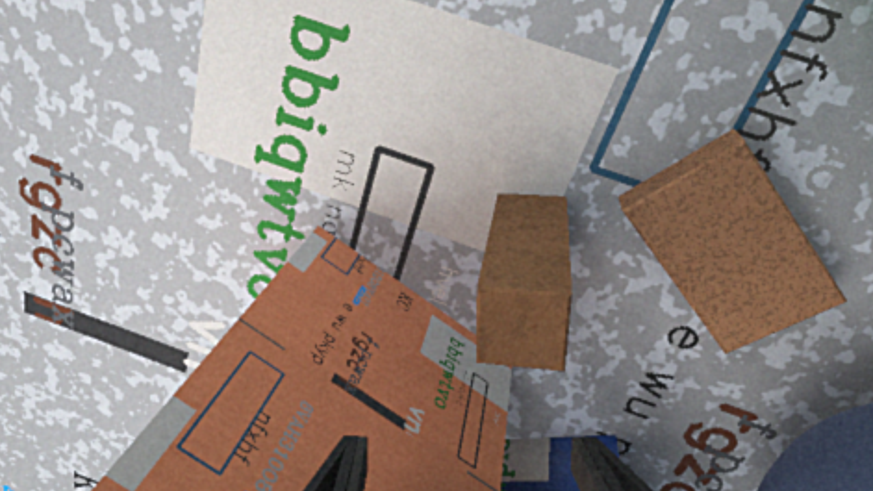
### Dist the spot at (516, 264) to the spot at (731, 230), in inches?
2.7

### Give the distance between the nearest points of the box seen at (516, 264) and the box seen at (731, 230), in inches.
0.6

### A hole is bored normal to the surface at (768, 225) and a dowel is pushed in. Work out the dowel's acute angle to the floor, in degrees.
90

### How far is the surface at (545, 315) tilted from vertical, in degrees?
90

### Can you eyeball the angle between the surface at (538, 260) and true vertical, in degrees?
0

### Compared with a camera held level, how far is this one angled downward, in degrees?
61

